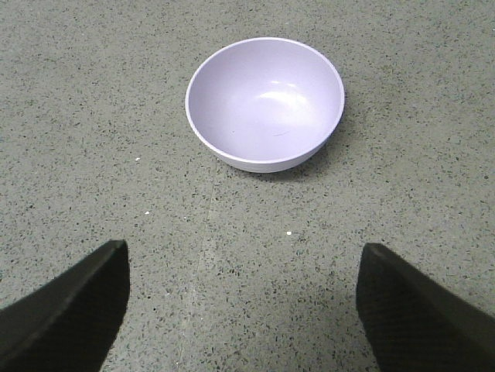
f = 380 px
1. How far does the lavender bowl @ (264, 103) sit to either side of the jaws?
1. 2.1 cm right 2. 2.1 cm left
1
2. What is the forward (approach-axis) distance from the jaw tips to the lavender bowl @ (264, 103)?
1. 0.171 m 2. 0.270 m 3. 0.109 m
2
